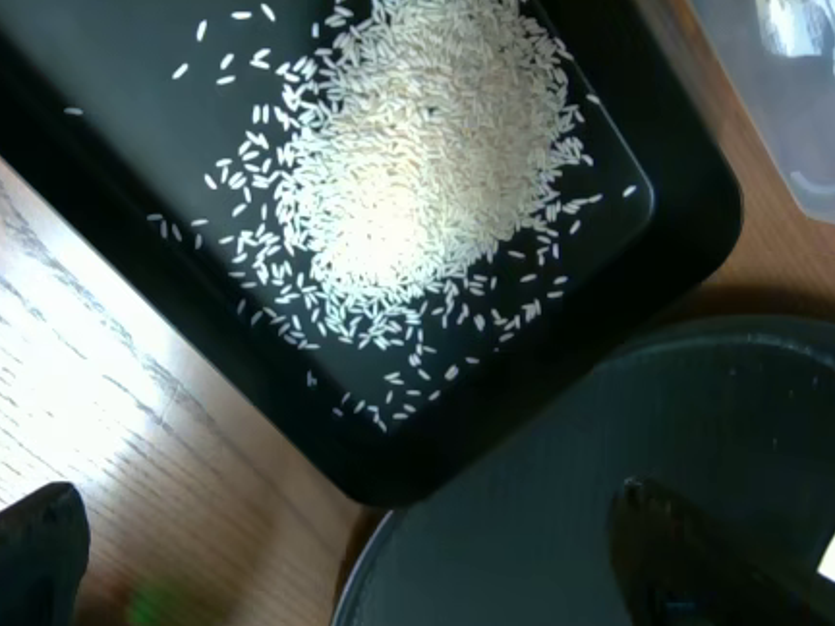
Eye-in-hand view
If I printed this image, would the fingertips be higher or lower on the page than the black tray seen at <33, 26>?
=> The fingertips are lower in the image.
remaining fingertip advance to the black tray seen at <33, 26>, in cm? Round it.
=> The black tray seen at <33, 26> is 16 cm ahead.
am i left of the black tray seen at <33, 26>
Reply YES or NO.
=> NO
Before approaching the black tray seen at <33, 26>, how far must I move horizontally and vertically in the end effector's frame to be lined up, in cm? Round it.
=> The alignment correction needed for the black tray seen at <33, 26> in gripper coordinates is 11 cm left and 6 cm up.
